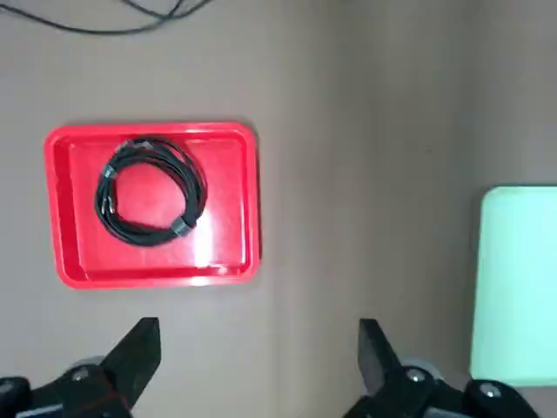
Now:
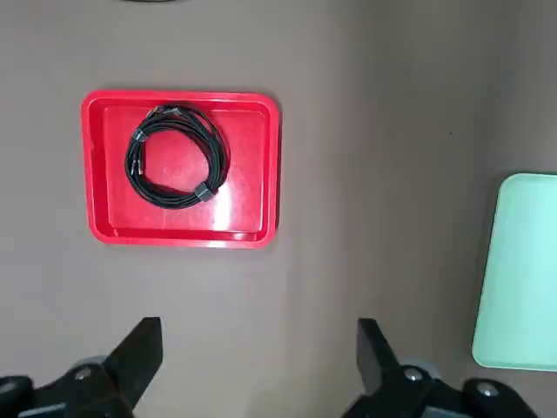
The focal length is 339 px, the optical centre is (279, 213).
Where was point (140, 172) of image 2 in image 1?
[112, 211]
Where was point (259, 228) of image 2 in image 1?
[243, 260]
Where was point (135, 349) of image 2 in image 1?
on the gripper
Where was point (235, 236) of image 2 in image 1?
[218, 271]
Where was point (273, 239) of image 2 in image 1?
[258, 271]
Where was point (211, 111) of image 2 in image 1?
[185, 143]
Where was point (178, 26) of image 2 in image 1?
[146, 58]
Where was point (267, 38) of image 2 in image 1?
[239, 66]
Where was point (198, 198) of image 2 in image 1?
[176, 234]
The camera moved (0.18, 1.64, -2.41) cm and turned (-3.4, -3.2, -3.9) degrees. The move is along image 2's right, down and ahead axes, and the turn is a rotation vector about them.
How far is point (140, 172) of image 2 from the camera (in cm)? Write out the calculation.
Match in image 1: (112, 211)
Lens distortion: small
Without the rotation = (112, 211) rotated by (3.4, 3.2, 3.9) degrees = (136, 181)
Parallax in y = 181 - 172 = 9 px, too small to triangulate
Depth by eye ≈ 59.4 cm
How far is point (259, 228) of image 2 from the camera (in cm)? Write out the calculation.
Match in image 1: (243, 260)
Lens distortion: small
Without the rotation = (243, 260) rotated by (3.4, 3.2, 3.9) degrees = (260, 238)
Parallax in y = 238 - 228 = 10 px
Pixels from centre = 238 - 213 = 25 px
Depth = (focal length × move down - pixels from centre × move ahead) / parallax = (339 × 1.64 - 25 × (-2.41)) / 10 = (555.96 - (-60.25)) / 10 = 616.21 / 10 = 61.6 cm
